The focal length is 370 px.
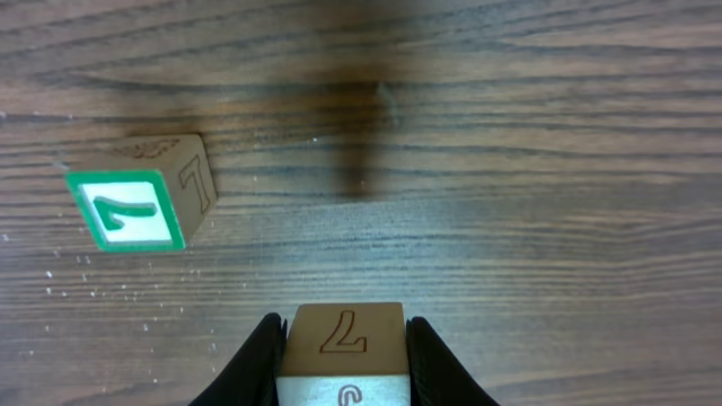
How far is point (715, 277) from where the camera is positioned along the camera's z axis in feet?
0.517

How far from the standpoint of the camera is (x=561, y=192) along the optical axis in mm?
140

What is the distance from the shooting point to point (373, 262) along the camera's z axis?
6.21 inches

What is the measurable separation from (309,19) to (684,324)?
0.697ft

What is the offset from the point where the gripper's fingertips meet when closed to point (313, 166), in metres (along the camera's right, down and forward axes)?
(-0.016, -0.048, 0.042)

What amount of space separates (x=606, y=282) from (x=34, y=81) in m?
0.236

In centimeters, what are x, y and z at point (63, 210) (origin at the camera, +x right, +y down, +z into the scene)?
(-12.0, 0.4, 14.8)

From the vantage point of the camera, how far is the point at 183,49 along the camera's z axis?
0.118 m

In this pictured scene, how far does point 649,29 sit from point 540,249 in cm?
8.5

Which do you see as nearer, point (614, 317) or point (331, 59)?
point (331, 59)

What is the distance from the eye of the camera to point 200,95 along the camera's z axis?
0.410 feet

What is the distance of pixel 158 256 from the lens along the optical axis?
0.159 m

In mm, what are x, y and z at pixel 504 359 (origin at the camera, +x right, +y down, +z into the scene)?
(75, 80, 186)

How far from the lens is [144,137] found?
0.426 ft

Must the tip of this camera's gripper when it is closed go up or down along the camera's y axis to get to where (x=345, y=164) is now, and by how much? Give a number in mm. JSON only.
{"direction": "up", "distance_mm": 49}

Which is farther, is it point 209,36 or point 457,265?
point 457,265

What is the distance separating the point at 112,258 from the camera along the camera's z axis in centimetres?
16.0

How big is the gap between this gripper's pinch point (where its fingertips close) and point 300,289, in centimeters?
7.5

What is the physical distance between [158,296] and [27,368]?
10.1 centimetres

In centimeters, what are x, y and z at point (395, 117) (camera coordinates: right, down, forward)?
(1.3, -2.9, 12.7)

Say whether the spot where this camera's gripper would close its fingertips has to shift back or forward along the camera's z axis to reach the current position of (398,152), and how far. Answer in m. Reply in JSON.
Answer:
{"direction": "forward", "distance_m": 0.039}

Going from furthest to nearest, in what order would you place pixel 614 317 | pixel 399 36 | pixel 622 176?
pixel 614 317 > pixel 622 176 > pixel 399 36

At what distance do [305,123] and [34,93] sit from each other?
0.094 meters

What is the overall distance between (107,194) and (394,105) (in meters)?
0.094

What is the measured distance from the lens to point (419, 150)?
0.436 feet

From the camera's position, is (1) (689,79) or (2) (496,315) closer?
(1) (689,79)

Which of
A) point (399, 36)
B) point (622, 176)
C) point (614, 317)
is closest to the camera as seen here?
point (399, 36)
